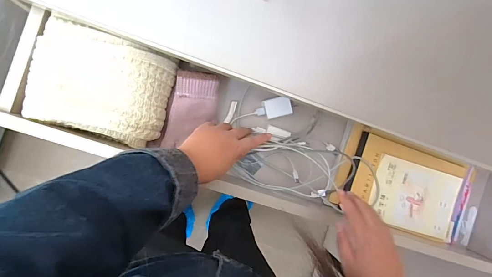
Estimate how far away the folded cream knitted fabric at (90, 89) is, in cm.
43.7
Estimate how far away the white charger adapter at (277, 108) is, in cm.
54.4
